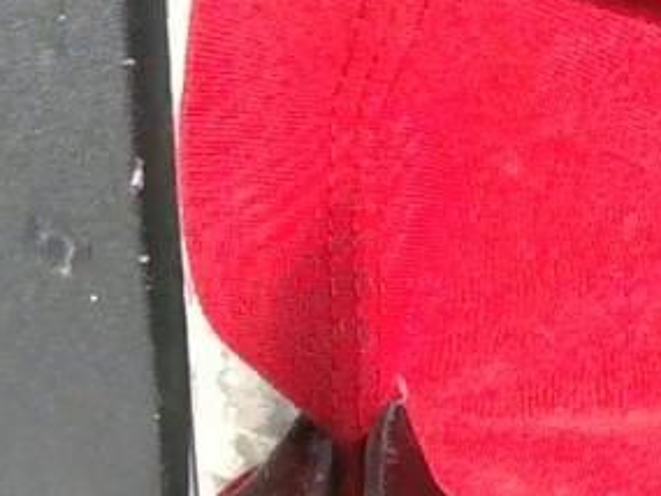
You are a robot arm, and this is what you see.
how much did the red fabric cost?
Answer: can't tell from the photo
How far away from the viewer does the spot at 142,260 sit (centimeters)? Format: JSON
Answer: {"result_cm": 13.6}
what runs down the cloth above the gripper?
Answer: lines of stitching
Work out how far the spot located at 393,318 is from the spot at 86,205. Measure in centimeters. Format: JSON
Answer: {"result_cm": 4.7}
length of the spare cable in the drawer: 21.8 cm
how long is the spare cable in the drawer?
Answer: 21.8 cm
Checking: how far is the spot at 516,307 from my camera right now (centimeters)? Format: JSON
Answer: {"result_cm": 13.8}
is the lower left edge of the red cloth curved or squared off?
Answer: curved
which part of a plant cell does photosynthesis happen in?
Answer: the chloroplasts
